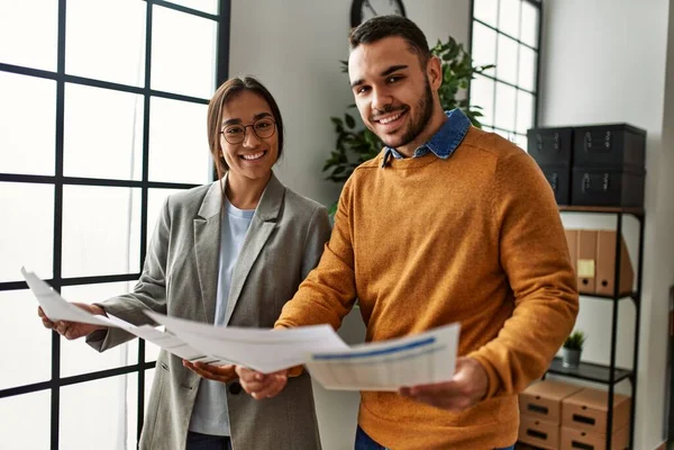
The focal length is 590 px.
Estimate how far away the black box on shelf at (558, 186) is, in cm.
330.5
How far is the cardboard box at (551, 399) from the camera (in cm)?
331.1
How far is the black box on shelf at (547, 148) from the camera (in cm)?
333.6
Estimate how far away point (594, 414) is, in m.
3.180
